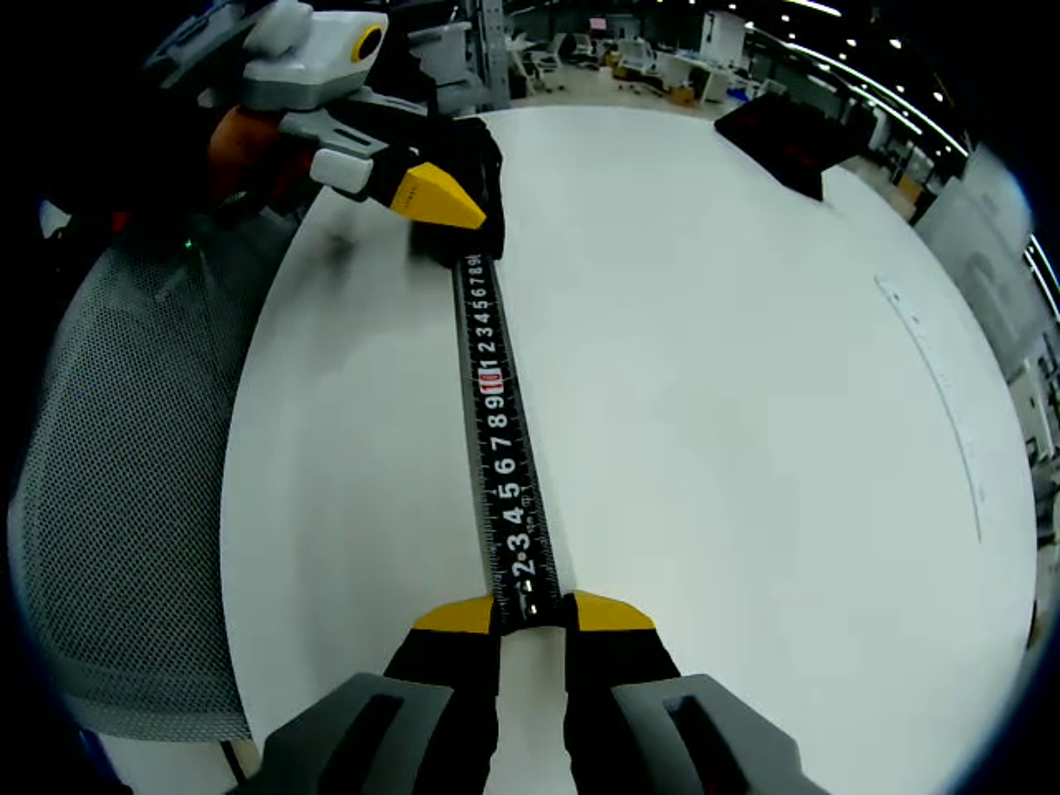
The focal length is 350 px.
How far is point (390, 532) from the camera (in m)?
0.134
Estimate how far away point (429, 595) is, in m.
0.123
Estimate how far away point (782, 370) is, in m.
0.155
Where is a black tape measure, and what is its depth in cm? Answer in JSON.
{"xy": [517, 545], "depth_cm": 11.2}
